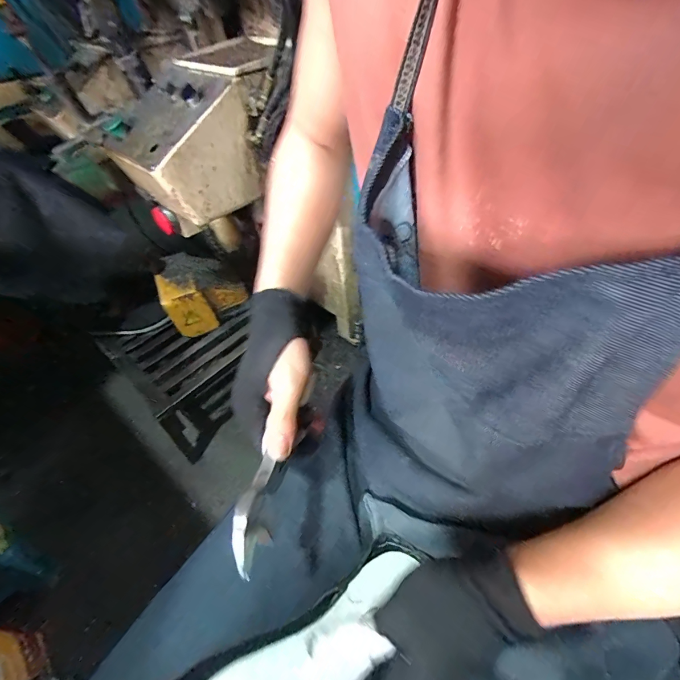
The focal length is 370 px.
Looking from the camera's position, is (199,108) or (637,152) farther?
(199,108)

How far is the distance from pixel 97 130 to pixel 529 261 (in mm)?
967

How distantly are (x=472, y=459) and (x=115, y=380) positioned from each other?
1084 millimetres

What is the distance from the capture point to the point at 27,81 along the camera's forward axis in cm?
115.3

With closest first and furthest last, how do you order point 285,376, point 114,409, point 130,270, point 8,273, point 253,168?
point 285,376 < point 253,168 < point 8,273 < point 114,409 < point 130,270

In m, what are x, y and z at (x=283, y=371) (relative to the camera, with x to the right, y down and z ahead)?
(-0.045, 0.025, 0.292)

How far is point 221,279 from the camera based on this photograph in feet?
3.41

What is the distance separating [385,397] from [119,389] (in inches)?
39.35

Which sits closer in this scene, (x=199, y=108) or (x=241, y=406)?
(x=199, y=108)

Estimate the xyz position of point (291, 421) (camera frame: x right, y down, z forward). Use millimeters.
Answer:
(-37, 63, 283)

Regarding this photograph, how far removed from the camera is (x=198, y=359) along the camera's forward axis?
1.03 metres

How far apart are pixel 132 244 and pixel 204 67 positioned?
65.9cm

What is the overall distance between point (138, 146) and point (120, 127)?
0.267 feet

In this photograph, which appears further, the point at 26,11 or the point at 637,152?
the point at 26,11

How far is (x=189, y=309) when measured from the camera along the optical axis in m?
0.99

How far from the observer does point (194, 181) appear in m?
0.66

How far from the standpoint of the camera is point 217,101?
2.093ft

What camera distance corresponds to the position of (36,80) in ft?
3.76

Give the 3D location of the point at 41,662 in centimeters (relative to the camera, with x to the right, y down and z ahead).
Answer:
(-59.5, 64.2, 73.1)

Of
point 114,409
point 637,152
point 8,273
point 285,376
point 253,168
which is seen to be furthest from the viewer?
point 114,409

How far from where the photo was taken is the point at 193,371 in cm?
100.2

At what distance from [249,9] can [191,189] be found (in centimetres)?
43.1

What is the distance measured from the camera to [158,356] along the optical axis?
104.2 cm
